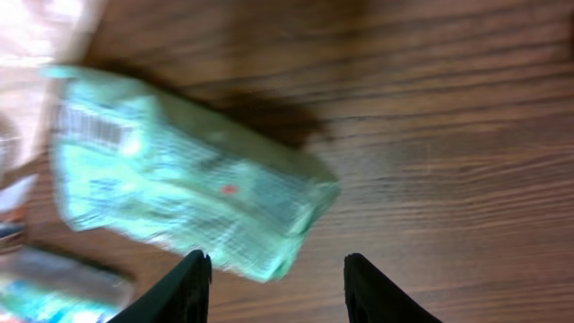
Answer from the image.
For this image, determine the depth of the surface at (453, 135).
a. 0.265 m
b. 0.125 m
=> b.
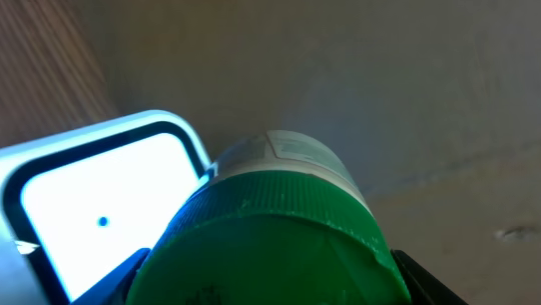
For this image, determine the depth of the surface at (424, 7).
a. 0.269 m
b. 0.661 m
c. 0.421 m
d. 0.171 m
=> d.
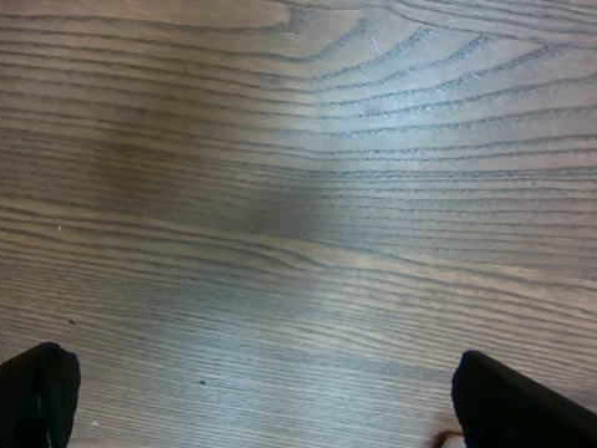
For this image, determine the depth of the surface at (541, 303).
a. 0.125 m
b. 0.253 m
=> b.
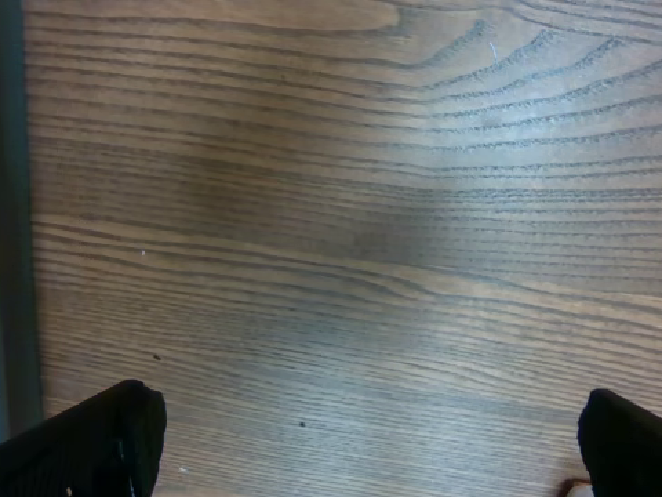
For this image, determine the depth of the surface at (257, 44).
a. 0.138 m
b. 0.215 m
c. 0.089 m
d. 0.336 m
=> b.
